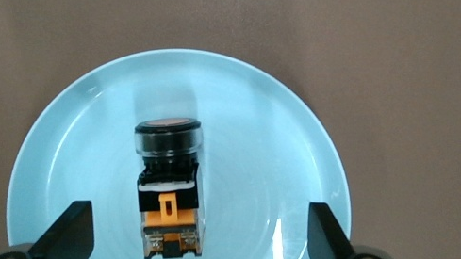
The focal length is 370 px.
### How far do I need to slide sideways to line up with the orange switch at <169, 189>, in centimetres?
Looks like 1.6 centimetres to the left.

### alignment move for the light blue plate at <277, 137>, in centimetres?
It needs 4.1 centimetres to the right and 2.8 centimetres up.

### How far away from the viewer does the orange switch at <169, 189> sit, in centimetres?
About 17.8 centimetres from the camera.

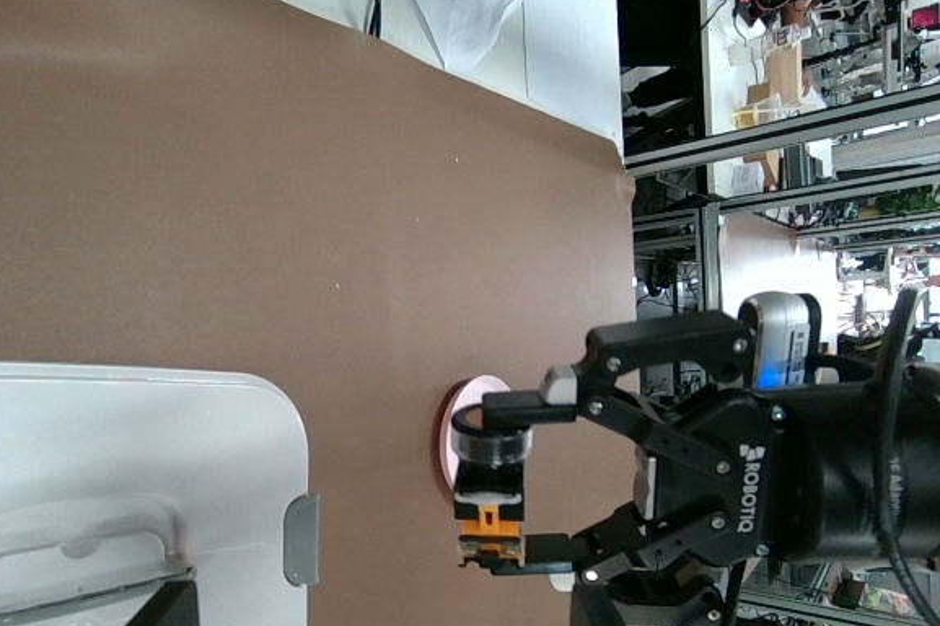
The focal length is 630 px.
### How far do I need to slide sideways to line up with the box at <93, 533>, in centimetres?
Looks like 17.2 centimetres to the left.

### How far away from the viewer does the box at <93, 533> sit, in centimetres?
About 34.5 centimetres from the camera.

